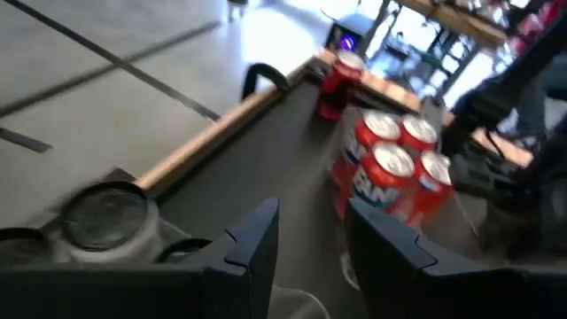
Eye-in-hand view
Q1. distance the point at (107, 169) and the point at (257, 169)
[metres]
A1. 1.19

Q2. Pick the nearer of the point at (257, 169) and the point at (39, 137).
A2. point at (257, 169)

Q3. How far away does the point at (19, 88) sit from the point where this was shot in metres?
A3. 1.53

